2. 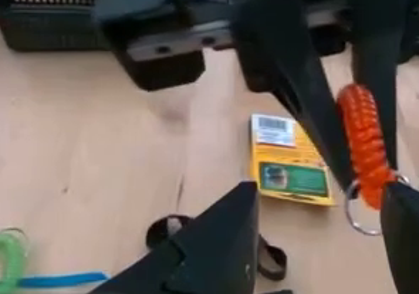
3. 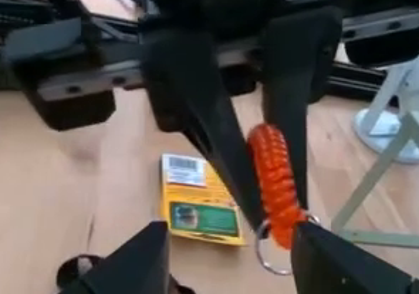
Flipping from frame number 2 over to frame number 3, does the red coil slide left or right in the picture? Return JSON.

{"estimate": "left"}

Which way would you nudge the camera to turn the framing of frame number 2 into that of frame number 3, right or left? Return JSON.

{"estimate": "right"}

